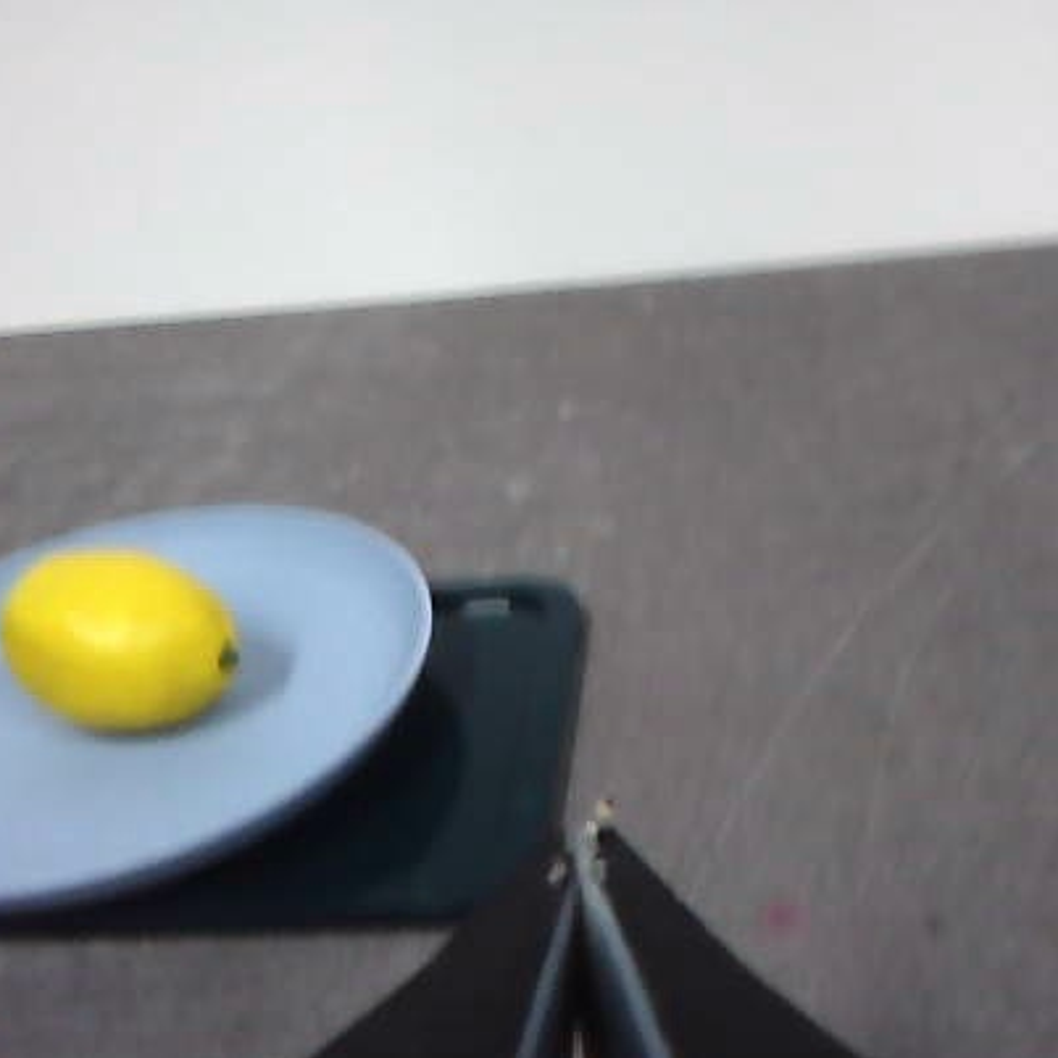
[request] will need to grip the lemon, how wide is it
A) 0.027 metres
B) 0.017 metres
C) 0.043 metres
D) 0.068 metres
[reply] D
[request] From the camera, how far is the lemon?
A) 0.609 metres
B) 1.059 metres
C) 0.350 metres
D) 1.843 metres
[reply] C
